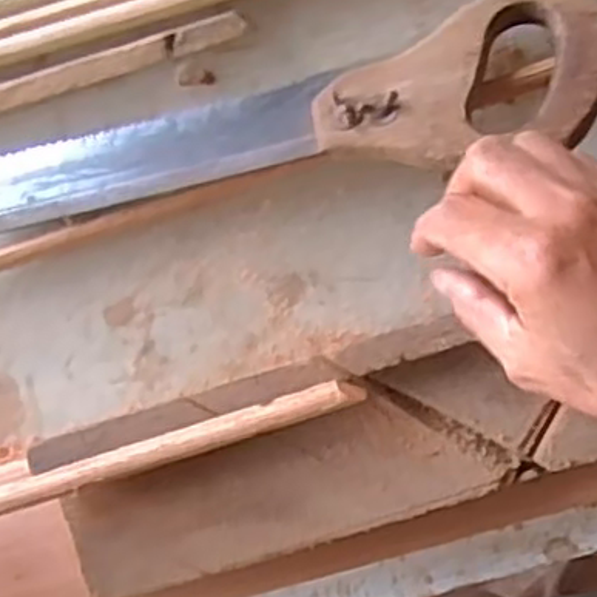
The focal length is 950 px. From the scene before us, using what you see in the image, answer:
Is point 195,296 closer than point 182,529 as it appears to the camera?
No

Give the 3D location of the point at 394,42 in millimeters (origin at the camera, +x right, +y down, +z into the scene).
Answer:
(53, -141, 530)

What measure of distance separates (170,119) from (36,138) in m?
0.08

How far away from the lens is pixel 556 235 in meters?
0.36

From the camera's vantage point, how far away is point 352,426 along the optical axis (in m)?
0.47

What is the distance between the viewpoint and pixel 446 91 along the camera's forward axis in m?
0.48

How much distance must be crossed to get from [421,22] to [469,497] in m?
0.26

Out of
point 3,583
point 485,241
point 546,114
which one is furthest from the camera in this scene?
point 3,583

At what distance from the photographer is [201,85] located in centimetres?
52.5

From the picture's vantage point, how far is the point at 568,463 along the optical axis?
0.46m

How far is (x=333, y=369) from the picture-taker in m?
0.46

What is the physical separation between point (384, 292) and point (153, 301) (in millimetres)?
130

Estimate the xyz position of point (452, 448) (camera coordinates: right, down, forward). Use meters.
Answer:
(0.076, 0.074, 0.465)

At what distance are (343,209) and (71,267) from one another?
15.5cm

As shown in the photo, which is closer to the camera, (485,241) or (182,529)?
(485,241)

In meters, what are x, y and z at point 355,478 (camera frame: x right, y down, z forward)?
(0.029, 0.089, 0.468)

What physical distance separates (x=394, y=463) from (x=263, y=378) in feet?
0.25

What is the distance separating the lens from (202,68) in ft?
1.72

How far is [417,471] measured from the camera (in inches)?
18.28

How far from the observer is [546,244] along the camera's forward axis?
0.36m

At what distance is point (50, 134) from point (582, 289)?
1.052ft

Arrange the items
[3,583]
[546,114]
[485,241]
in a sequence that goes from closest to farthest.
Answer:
1. [485,241]
2. [546,114]
3. [3,583]
